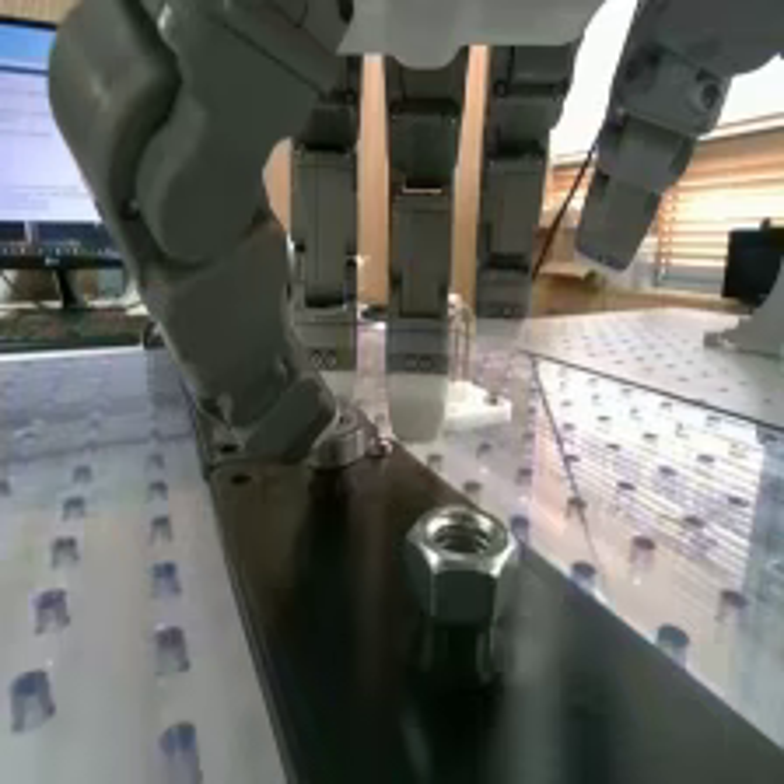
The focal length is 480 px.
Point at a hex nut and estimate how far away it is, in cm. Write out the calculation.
Pixel: (460, 561)
Edges: (407, 567), (516, 567)
Apparent size = 516 - 407 = 109 px
Real size: about 1.9 cm
Depth = focal length * real size / apparent size = 480 * 1.9 / 109 = 8.4 cm
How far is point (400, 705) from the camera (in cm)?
8.1
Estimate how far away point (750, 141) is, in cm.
232.2
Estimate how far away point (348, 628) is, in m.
0.10
